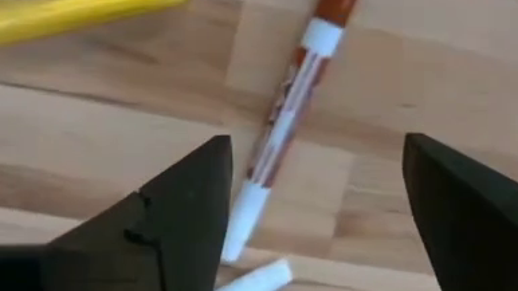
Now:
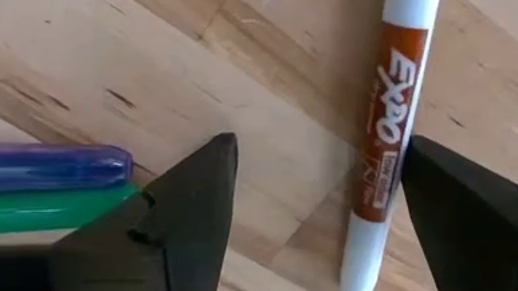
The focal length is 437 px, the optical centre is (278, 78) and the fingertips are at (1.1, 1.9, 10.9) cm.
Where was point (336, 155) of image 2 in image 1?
[341, 161]
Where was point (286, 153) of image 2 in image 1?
[306, 175]
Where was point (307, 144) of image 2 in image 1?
[318, 161]
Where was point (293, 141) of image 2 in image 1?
[307, 165]
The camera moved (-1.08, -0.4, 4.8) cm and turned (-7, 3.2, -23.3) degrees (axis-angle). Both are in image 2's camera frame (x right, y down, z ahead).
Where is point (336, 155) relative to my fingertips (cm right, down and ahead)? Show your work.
Same point in image 1: (341, 161)
Lens distortion: small
Corrected for the turn = (341, 161) rotated by (7, -3.2, 23.3) degrees = (290, 121)
Shift in x = 290 - 336 = -46 px
Pixels from centre = 290 - 278 = 12 px
Depth = (focal length * move right - pixels from centre * move ahead) / shift = (437 * (-1.08) - 12 * 4.8) / (-46) = (-471.96 - 57.6) / (-46) = -529.56 / (-46) = 11.5 cm
Right of the camera = (x - centre x) * depth / focal length = (336 - 278) * 11.5 / 437 = 1.5 cm
Down from the camera = (y - centre y) * depth / focal length = (155 - 78) * 11.5 / 437 = 2.0 cm
From the fingertips = (right, down, depth) - fingertips = (1.5, 2.0, 11.5) - (1.1, 1.9, 10.9) = (0.4, 0.1, 0.6) cm
If I closed now, would that point be between the fingertips? yes
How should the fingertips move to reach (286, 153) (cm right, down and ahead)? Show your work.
Same point in image 1: (306, 175)
Lens distortion: small
Corrected for the turn = (306, 175) rotated by (7, -3.2, 23.3) degrees = (253, 120)
Shift in x = 253 - 286 = -33 px
Pixels from centre = 253 - 278 = -25 px
Depth = (focal length * move right - pixels from centre * move ahead) / shift = (437 * (-1.08) - (-25) * 4.8) / (-33) = (-471.96 - (-120)) / (-33) = -351.96 / (-33) = 10.7 cm
Right of the camera = (x - centre x) * depth / focal length = (286 - 278) * 10.7 / 437 = 0.2 cm
Down from the camera = (y - centre y) * depth / focal length = (153 - 78) * 10.7 / 437 = 1.8 cm
From the fingertips = (right, down, depth) - fingertips = (0.2, 1.8, 10.7) - (1.1, 1.9, 10.9) = (-0.9, -0.1, -0.2) cm
If I closed now, would that point be between the fingertips? yes
